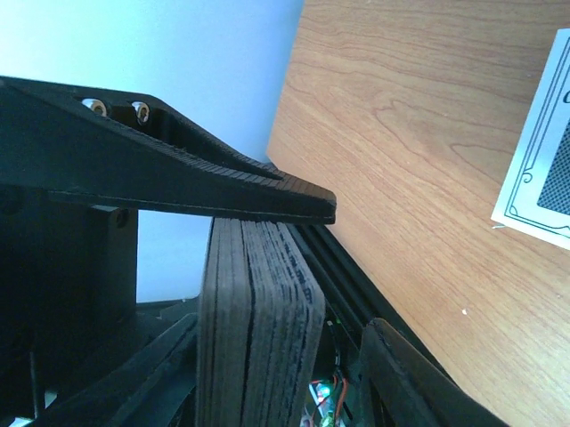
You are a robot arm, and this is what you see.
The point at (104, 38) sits 390 mm from the camera.
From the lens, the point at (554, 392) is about 164 mm away.
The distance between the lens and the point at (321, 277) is 351 mm.
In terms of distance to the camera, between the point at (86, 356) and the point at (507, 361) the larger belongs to the point at (507, 361).
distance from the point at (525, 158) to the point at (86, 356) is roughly 199 mm
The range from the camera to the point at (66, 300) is 105 mm.
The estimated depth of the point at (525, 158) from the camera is 160 mm.
